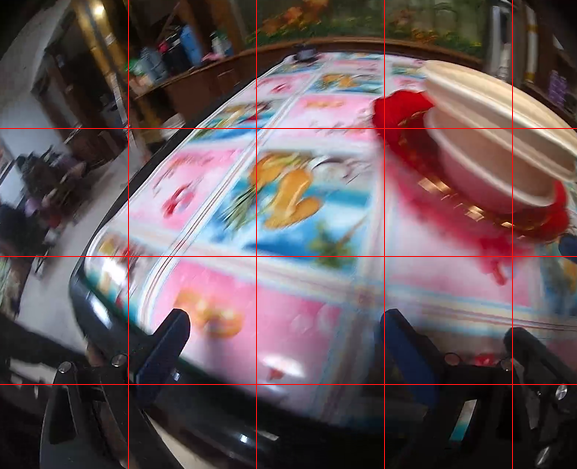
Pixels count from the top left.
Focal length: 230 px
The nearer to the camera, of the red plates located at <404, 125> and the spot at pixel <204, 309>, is the spot at pixel <204, 309>.
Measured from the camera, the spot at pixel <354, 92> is 29.7 cm away.
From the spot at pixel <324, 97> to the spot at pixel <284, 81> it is 14.8 cm.
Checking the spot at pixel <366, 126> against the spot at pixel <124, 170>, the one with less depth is the spot at pixel <366, 126>.
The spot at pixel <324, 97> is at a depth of 30.0 cm.
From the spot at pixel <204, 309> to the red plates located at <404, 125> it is 22.3 cm.
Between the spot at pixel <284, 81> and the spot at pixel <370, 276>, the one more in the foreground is the spot at pixel <370, 276>.
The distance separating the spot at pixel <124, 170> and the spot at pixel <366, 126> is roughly 293.5 cm.
